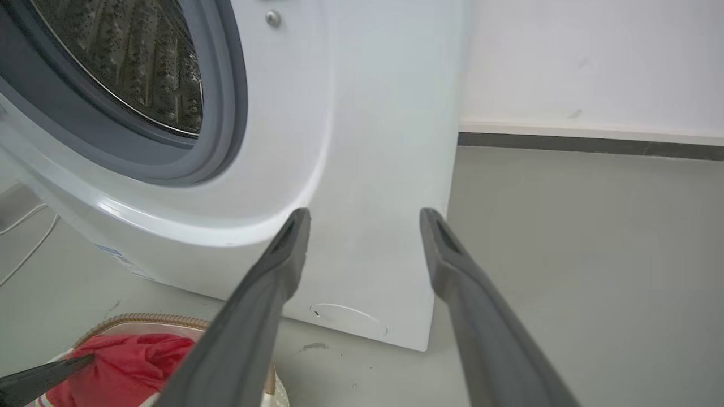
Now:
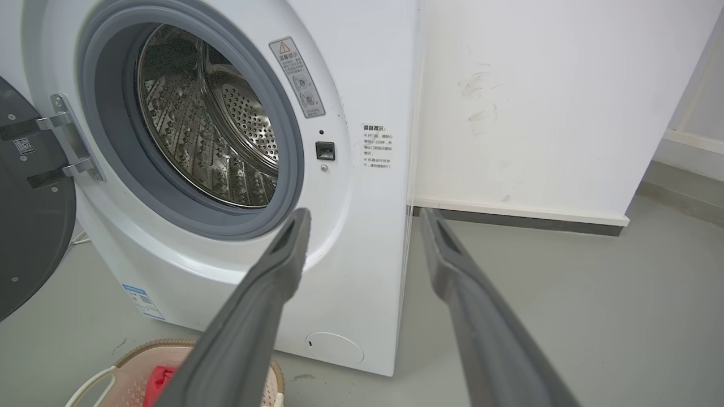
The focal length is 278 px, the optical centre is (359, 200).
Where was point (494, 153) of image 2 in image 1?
[566, 47]
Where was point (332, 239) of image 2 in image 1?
[316, 179]
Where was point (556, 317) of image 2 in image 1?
[644, 271]
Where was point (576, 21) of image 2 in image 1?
out of view
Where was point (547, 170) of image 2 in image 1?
[641, 70]
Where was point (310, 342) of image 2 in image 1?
[316, 312]
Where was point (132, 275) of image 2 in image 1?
[97, 235]
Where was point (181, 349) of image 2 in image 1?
[153, 326]
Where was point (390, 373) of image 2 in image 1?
[423, 348]
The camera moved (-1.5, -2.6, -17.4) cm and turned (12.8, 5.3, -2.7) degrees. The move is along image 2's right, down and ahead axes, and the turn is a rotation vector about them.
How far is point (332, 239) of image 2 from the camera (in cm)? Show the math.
Match in image 1: (316, 179)
Lens distortion: small
Without the rotation = (316, 179) rotated by (-12.8, -5.3, 2.7) degrees = (288, 239)
Parallax in x = 288 - 332 = -44 px
Pixels from centre = 288 - 359 = -71 px
Depth = (focal length · move right - pixels from centre · move ahead) / parallax = (278 · (-1.5) - (-71) · (-17.4)) / (-44) = (-417 - 1235.4) / (-44) = -1652.4 / (-44) = 37.6 cm
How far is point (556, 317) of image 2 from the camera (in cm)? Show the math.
Match in image 1: (644, 271)
Lens distortion: too large to triangulate
Depth by eye ≈ 65.1 cm
